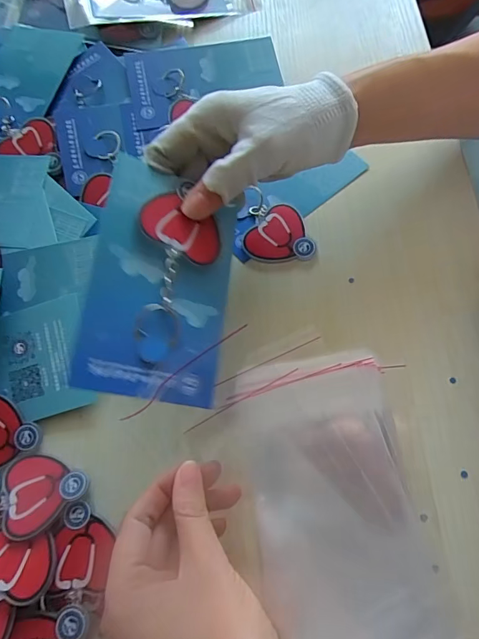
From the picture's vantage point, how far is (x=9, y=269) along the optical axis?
12.51 inches

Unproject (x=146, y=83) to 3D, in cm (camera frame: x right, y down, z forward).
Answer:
(-8.3, -20.9, 37.5)

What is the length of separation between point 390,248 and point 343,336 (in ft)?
0.261

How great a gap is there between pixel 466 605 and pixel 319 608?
80 millimetres

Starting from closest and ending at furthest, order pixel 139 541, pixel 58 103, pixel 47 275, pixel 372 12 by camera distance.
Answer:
pixel 139 541 → pixel 47 275 → pixel 58 103 → pixel 372 12

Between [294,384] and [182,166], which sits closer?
[182,166]

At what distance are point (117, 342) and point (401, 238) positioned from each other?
0.223 m

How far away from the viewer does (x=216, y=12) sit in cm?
43.1

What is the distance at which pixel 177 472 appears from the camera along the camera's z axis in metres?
0.228

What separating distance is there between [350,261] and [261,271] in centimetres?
6.7

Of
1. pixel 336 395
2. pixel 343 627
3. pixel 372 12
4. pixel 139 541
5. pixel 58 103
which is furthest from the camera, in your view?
pixel 372 12

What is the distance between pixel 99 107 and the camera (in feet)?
1.206

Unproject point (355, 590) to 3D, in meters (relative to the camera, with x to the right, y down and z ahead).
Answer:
(0.066, 0.153, 0.238)

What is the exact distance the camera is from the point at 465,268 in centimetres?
30.3

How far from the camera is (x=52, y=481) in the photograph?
10.67 inches

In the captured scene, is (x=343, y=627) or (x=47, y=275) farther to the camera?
(x=47, y=275)

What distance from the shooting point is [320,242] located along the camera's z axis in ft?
1.063

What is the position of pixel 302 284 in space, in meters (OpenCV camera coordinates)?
(0.047, -0.026, 0.314)

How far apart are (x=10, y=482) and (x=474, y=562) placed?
0.286 metres

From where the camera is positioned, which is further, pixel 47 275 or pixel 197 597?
pixel 47 275

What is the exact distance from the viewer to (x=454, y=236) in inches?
12.25

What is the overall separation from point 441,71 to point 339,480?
269mm

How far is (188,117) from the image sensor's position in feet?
0.816
